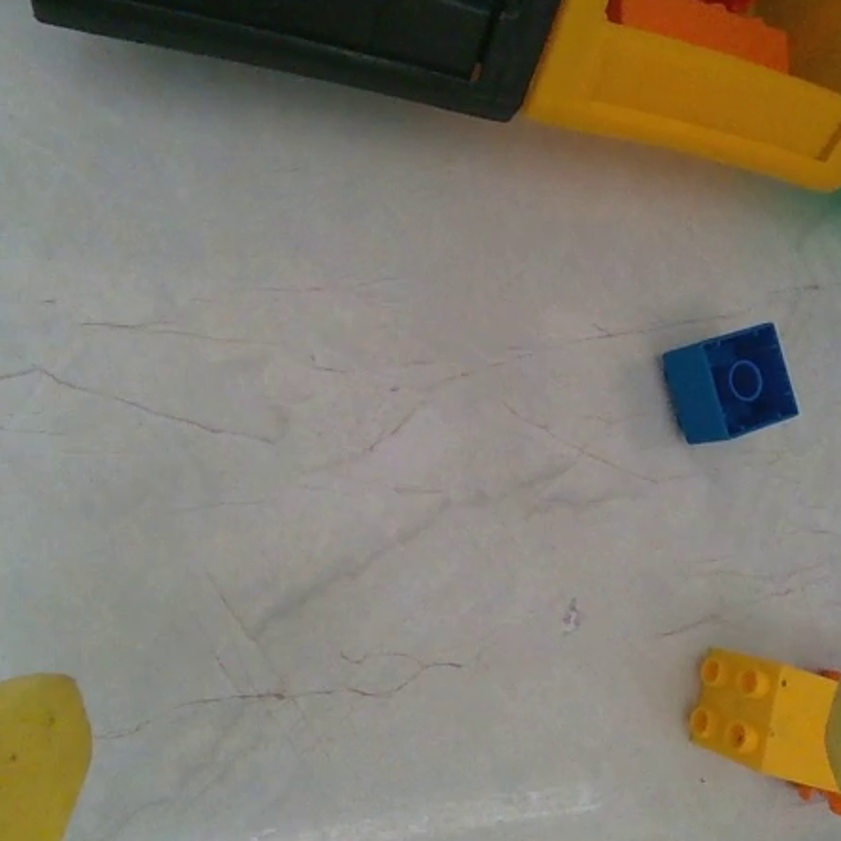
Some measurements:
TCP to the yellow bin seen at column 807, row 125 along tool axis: 18 centimeters
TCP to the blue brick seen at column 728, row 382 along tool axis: 15 centimeters
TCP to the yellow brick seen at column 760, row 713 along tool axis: 9 centimeters
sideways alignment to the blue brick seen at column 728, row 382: 9 centimeters to the right
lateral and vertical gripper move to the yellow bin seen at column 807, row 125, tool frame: 11 centimeters to the right, 6 centimeters up
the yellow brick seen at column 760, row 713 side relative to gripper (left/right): right
